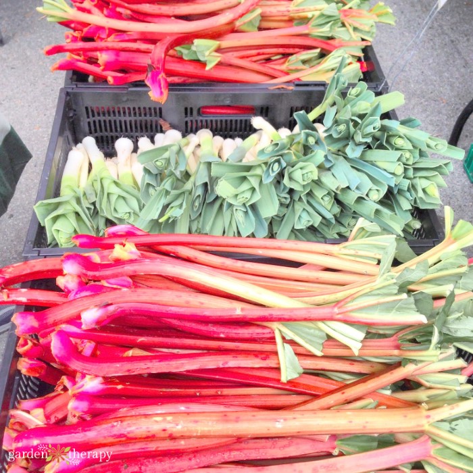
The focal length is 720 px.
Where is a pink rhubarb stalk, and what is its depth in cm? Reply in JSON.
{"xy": [186, 360], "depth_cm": 89.0}
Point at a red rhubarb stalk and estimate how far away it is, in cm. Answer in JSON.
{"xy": [241, 314], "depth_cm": 90.3}
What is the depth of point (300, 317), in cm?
89.9
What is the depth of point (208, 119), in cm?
127.5
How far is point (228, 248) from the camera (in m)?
0.995
